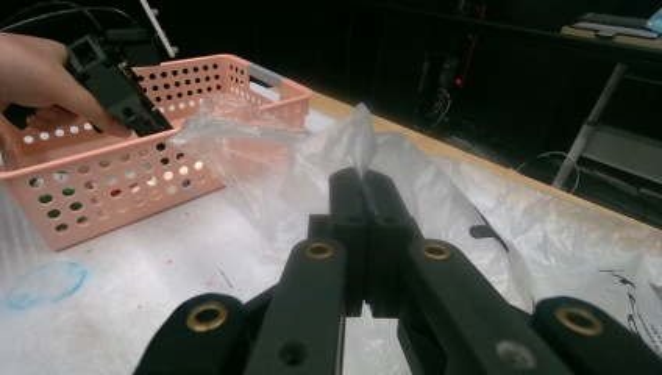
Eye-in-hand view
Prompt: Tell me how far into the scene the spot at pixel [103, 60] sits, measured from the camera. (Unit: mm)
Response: 298 mm

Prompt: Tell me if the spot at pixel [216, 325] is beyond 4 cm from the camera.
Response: yes

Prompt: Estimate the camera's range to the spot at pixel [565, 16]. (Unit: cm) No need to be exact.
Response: 150 cm

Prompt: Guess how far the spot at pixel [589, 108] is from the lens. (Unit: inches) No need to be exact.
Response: 54 in

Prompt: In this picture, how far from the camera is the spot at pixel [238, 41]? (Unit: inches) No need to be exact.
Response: 47 in

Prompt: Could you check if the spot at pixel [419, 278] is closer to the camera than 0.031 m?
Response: no

